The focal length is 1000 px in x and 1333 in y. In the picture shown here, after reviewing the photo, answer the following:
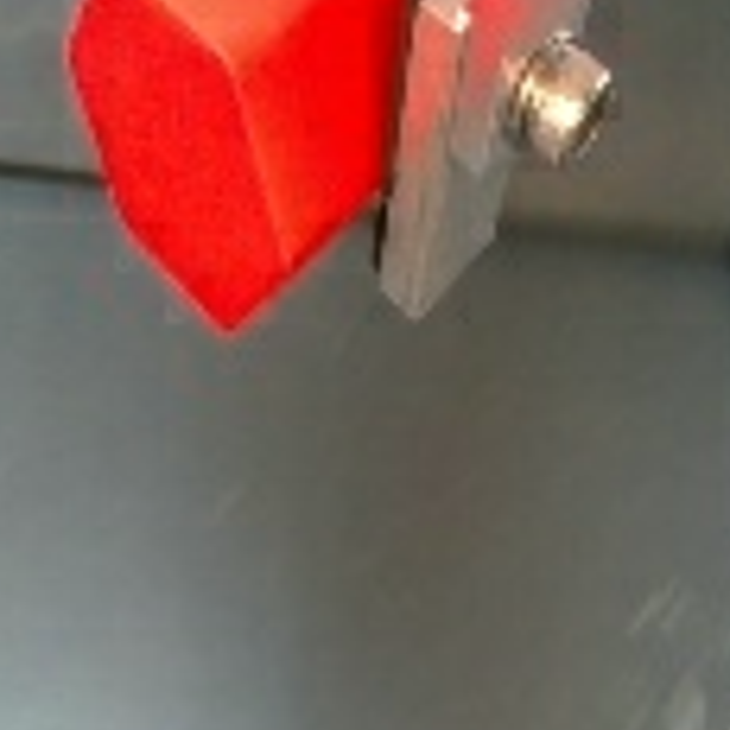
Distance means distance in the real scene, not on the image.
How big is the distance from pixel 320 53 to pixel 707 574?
0.238 m

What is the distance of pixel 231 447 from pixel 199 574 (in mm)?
35

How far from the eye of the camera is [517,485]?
12.65 inches

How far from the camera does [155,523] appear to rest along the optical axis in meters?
0.303

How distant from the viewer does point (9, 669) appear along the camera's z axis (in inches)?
10.95

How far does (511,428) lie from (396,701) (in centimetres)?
8.0

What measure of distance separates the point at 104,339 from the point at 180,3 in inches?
9.07

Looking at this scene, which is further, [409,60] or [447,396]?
[447,396]

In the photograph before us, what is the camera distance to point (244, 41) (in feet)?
0.356

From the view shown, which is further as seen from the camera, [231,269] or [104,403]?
[104,403]

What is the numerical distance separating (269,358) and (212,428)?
28 mm

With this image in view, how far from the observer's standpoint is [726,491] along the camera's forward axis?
1.074 feet

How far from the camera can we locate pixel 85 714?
275mm

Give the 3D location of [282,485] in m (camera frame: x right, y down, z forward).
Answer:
(-0.026, 0.028, 0.313)

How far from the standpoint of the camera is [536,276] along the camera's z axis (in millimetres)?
358

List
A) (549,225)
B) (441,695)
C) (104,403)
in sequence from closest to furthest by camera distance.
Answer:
(441,695)
(104,403)
(549,225)

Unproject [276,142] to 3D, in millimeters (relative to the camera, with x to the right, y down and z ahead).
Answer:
(-10, -19, 112)

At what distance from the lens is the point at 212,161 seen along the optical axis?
0.116m

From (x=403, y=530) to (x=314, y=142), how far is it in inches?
7.98

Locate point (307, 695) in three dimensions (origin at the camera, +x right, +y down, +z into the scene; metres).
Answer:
(-0.017, 0.070, 0.285)

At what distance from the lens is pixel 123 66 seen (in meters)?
0.119

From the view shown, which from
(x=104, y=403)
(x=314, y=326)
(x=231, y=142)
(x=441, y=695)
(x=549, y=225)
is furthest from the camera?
(x=549, y=225)

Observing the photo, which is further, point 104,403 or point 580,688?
point 104,403
